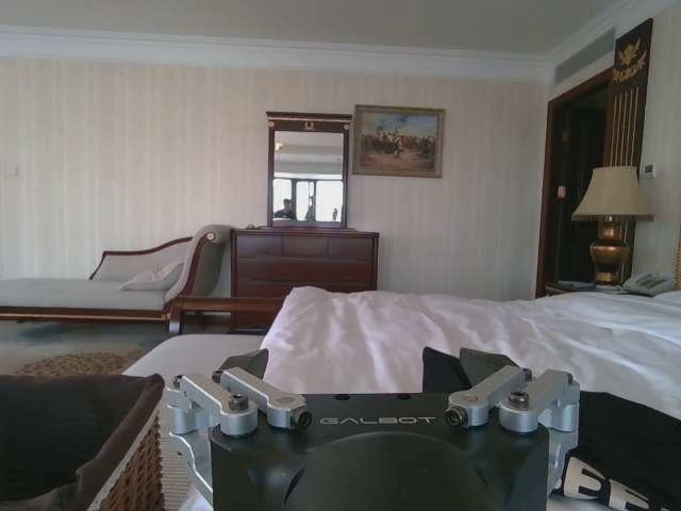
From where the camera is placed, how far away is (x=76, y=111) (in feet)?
11.463

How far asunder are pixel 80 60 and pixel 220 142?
4.332 feet

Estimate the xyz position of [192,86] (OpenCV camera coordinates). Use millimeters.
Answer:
(-1278, -1484, 3549)

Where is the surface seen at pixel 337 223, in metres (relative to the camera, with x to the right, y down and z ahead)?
(-0.039, -0.334, 3.683)

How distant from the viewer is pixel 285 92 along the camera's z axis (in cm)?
360.6

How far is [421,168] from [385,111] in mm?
592

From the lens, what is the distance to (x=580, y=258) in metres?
3.656

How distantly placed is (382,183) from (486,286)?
134.1 centimetres

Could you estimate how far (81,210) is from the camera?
3.556 meters

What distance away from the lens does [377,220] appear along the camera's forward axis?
147.29 inches

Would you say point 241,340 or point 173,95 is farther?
point 173,95

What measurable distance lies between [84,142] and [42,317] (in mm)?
1519

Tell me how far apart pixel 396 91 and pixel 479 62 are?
0.785 m

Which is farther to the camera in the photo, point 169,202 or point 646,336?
point 169,202

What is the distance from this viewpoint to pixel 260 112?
360.4 cm

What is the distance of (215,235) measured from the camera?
2.974 m

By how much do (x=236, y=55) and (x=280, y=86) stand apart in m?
0.444

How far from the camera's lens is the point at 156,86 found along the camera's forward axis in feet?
11.580

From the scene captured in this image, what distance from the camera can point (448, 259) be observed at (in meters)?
3.802

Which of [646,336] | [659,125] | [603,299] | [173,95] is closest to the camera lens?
[646,336]

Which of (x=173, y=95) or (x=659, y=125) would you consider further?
(x=173, y=95)

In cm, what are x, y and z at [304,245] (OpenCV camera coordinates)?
(-28.7, -12.1, 322.0)

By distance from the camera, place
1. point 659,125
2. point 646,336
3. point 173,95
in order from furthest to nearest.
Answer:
point 173,95 → point 659,125 → point 646,336
